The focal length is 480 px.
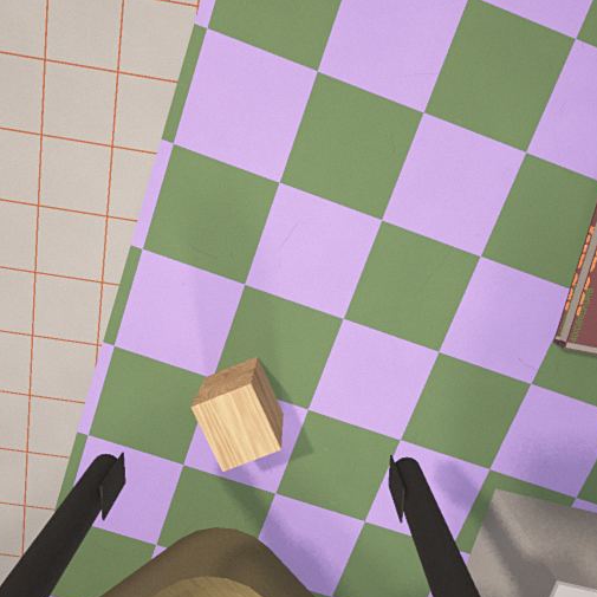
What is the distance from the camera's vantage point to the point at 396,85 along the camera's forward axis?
0.201 m

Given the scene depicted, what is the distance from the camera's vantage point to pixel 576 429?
23.6 cm

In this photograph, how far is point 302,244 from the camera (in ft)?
0.708

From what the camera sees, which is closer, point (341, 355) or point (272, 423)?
point (272, 423)

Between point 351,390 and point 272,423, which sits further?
point 351,390

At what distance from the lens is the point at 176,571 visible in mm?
225

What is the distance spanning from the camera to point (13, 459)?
23.9 centimetres

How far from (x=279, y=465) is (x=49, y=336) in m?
0.126

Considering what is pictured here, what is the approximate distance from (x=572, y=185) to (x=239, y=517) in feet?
0.736

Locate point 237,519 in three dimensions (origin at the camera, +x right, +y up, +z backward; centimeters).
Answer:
(-3.1, -11.3, -24.7)

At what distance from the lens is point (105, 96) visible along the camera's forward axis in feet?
0.664

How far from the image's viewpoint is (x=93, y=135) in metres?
0.206

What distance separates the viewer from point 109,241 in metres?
0.216

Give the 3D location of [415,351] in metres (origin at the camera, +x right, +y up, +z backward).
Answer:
(0.056, -0.025, -0.227)

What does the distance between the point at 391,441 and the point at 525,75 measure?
0.578 feet

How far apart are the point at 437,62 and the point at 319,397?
0.158 meters
